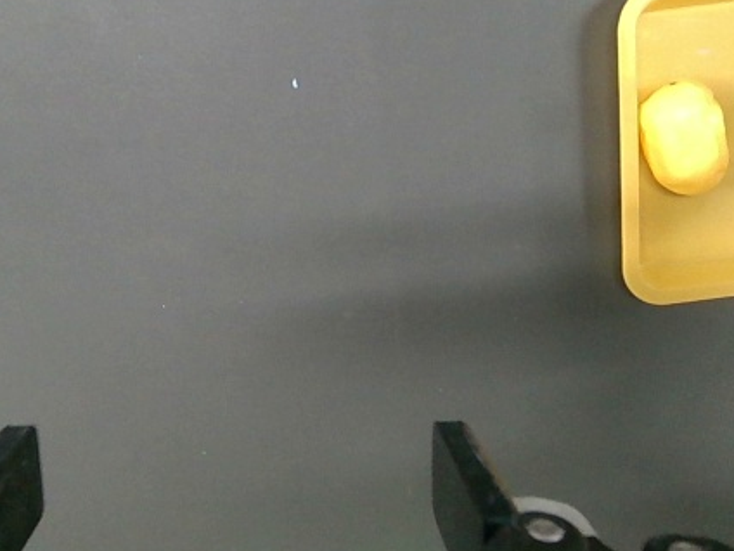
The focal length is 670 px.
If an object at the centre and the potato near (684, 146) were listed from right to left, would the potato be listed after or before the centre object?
before

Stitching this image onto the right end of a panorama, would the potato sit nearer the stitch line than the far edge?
no

